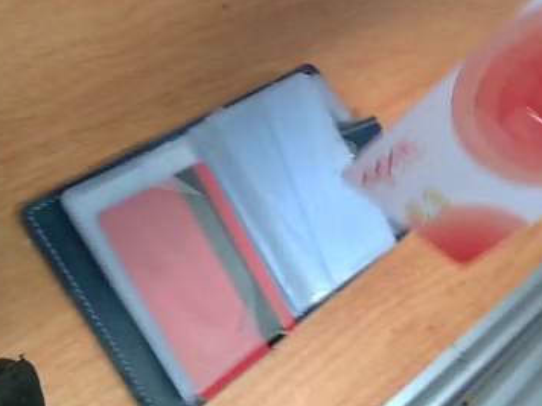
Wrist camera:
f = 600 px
From the viewpoint of this photo, the spot at (469, 301) is 32.6 centimeters away.
The distance between the lens and the spot at (288, 370) is 26.9 centimeters.
In camera coordinates, the spot at (63, 198) has a depth of 22.9 centimeters.
The camera is separated from the spot at (98, 41) by 25.8 centimeters.
The camera is separated from the spot at (171, 274) by 24.3 centimeters.
The vector from the spot at (63, 198) to the spot at (288, 370) has a length of 12.1 centimeters.
The spot at (475, 79) is at a depth of 14.5 centimeters.
The spot at (532, 286) sits 35.5 centimeters from the camera.
